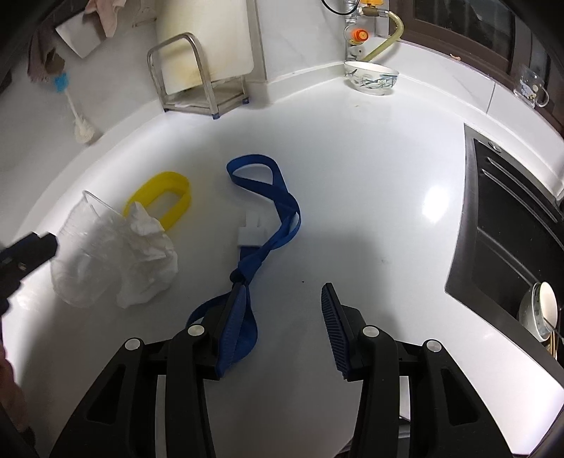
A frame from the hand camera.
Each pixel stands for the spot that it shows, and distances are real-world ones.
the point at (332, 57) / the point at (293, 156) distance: 0.397 meters
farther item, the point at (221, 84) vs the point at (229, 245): the point at (221, 84)
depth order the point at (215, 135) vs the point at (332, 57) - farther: the point at (332, 57)
